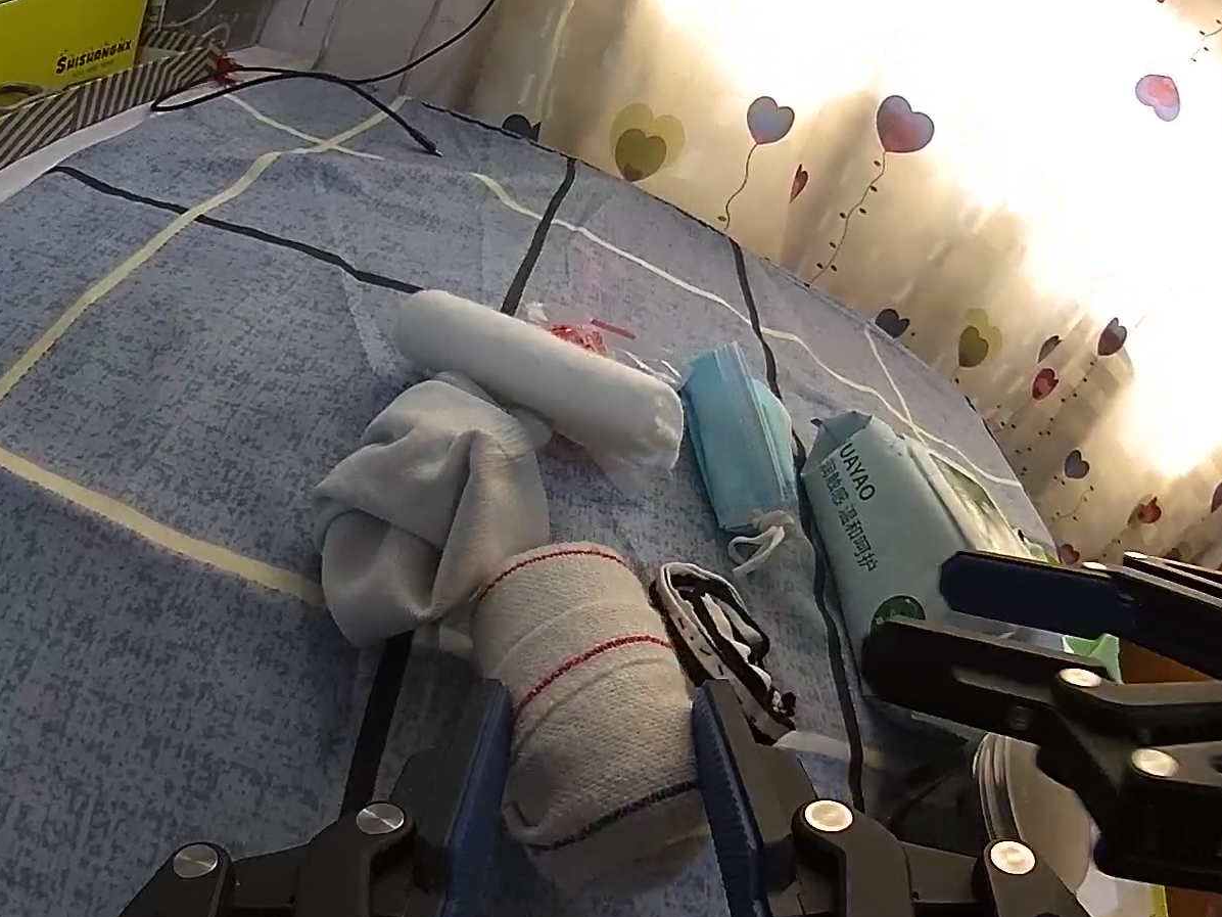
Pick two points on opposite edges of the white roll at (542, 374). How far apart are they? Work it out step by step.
True size ≈ 2.3 cm
Edge pixels: (528, 408), (558, 337)
Size in pixels = √((558 - 528)² + (408 - 337)²) = 77 px
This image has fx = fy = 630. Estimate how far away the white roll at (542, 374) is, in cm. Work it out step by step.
Distance = focal length · true size / size in pixels = 630 · 2.3 / 77 = 18.8 cm
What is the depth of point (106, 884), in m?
0.09
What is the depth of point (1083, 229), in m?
0.52
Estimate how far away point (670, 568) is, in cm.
20.2
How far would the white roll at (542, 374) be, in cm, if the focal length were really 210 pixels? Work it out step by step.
Distance = focal length · true size / size in pixels = 210 · 2.3 / 77 = 6.3 cm
